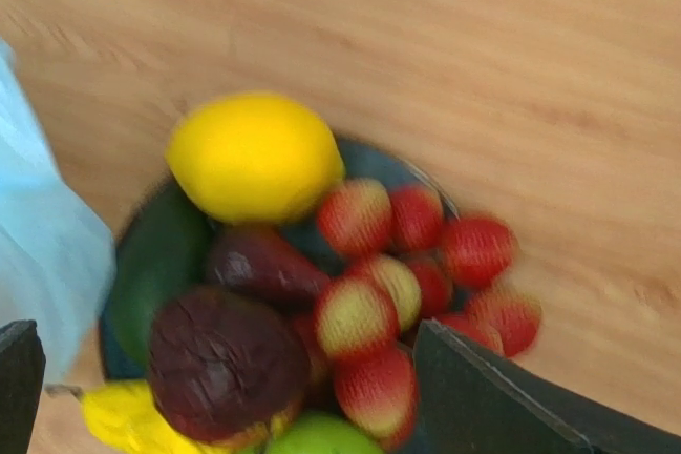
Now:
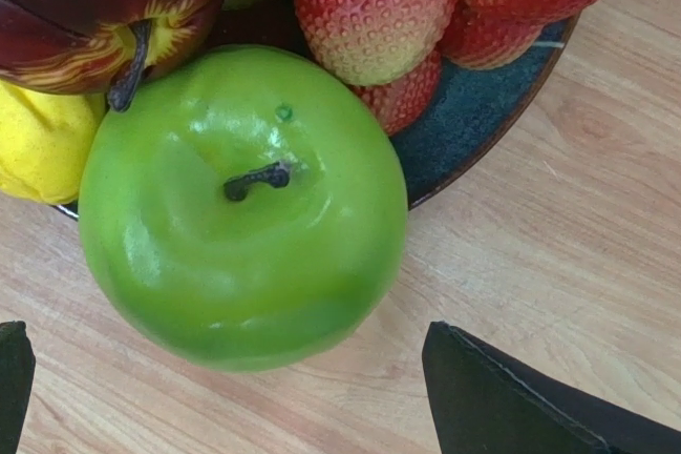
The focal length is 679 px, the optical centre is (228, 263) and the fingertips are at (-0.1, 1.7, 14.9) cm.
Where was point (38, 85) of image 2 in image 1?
[217, 447]
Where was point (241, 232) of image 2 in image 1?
out of view
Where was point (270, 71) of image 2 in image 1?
[326, 432]
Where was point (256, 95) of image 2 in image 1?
[321, 445]
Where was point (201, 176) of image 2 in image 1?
out of view
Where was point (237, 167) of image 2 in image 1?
out of view
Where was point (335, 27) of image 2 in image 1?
[355, 406]
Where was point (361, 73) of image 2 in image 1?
[371, 427]
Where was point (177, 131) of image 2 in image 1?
out of view
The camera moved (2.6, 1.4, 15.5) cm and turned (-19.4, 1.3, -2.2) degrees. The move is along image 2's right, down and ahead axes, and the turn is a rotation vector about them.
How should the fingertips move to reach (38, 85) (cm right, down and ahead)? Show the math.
Match in image 1: (217, 447)
Lens distortion: small
With the camera's turn undone = (217, 447) rotated by (19.4, -1.3, 2.2) degrees = (200, 212)
Parallax in x = 200 - 38 = 162 px
Pixels from centre = 200 - 228 = -28 px
Depth = (focal length * move right - pixels from centre * move ahead) / parallax = (679 * 2.6 - (-28) * 15.5) / 162 = (1765.4 - (-434)) / 162 = 2199.4 / 162 = 13.6 cm
Right of the camera = (x - centre x) * depth / focal length = (38 - 228) * 13.6 / 679 = -3.8 cm
Down from the camera = (y - centre y) * depth / focal length = (85 - 263) * 13.6 / 679 = -3.6 cm
Offset = (right, down, depth) - fingertips = (-3.8, -3.6, 13.6) - (-0.1, 1.7, 14.9) = (-3.7, -5.3, -1.3) cm
Between the fingers? no
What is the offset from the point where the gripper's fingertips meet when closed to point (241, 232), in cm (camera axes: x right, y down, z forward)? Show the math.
Match in image 1: out of view, so can't triangulate
Estimated depth ≈ 14.4 cm
Right of the camera = (x - centre x) * depth / focal length = (241 - 228) * 14.4 / 679 = 0.3 cm
Down from the camera = (y - centre y) * depth / focal length = (232 - 263) * 14.4 / 679 = -0.7 cm
Offset = (right, down, depth) - fingertips = (0.3, -0.7, 14.4) - (-0.1, 1.7, 14.9) = (0.4, -2.4, -0.5) cm
Between the fingers? no
